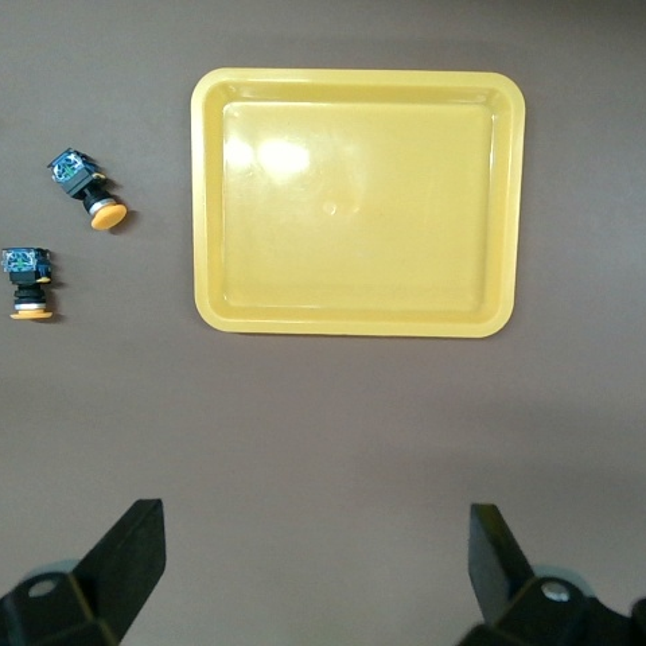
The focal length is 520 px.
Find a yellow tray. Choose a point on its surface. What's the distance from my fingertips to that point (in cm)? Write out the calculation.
Where the fingertips would meet: at (321, 514), depth ≈ 16.4 cm
Yellow tray: at (355, 202), depth ≈ 55.9 cm
Forward = object depth - fingertip depth = 55.9 - 16.4 = 39.5 cm
Right of the fingertips ≈ 1.1 cm
Down from the fingertips ≈ -19.1 cm
Total distance = sqrt(forward^2 + right^2 + down^2) = sqrt(39.5^2 + 1.1^2 + (-19.1)^2) = 43.9 cm
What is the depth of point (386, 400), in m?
0.585
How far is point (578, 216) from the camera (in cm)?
55.6
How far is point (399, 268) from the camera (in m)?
0.568
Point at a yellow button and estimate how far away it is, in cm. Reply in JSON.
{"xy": [88, 186], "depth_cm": 53.7}
